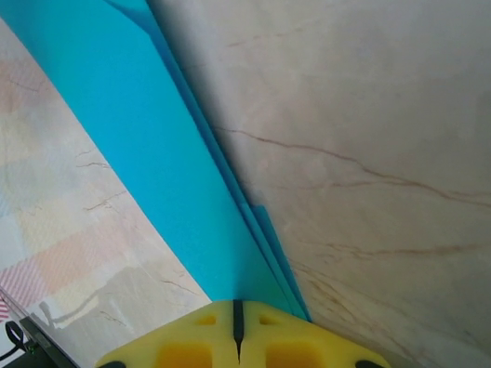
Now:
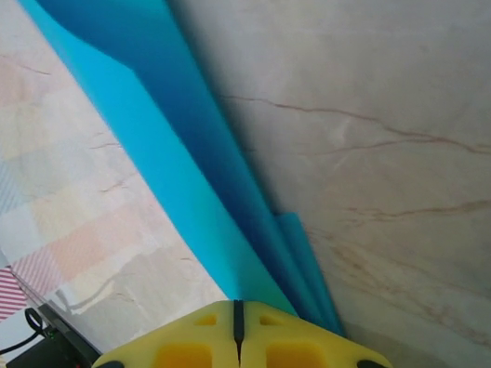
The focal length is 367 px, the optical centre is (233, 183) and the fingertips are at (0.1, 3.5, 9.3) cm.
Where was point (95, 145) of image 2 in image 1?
[81, 163]
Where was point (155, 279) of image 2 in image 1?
[138, 298]
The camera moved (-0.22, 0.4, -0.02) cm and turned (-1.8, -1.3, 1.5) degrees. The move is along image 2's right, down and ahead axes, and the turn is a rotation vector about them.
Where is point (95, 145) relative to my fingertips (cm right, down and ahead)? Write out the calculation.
Same point in image 1: (81, 163)
Lens distortion: small
With the camera's turn undone = (81, 163) rotated by (1.8, 1.3, -1.5) degrees = (90, 156)
Disparity in y = 156 − 145 = 11 px
Pixels from centre = 156 − 183 = -27 px
Depth = (focal length × move down − pixels from centre × move ahead) / disparity = (367 × 0.4 − (-27) × (-0.02)) / 11 = (146.8 − 0.54) / 11 = 146.26 / 11 = 13.3 cm
Right of the camera = (x − centre x) × depth / focal length = (95 − 233) × 13.3 / 367 = -5.0 cm
Down from the camera = (y − centre y) × depth / focal length = (145 − 183) × 13.3 / 367 = -1.4 cm
From the fingertips = (right, down, depth) − fingertips = (-5.0, -1.4, 13.3) − (0.1, 3.5, 9.3) = (-5.1, -4.9, 4.0) cm
If I closed now, would that point be between the fingertips? no
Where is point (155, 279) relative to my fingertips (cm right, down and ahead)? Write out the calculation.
Same point in image 1: (138, 298)
Lens distortion: small
With the camera's turn undone = (138, 298) rotated by (1.8, 1.3, -1.5) degrees = (151, 287)
Disparity in y = 287 − 279 = 8 px, too small to triangulate
Estimated depth ≈ 15.3 cm
Right of the camera = (x − centre x) × depth / focal length = (155 − 233) × 15.3 / 367 = -3.3 cm
Down from the camera = (y − centre y) × depth / focal length = (279 − 183) × 15.3 / 367 = 4.0 cm
From the fingertips = (right, down, depth) − fingertips = (-3.3, 4.0, 15.3) − (0.1, 3.5, 9.3) = (-3.4, 0.5, 6.0) cm
If I closed now, would that point be between the fingertips? no
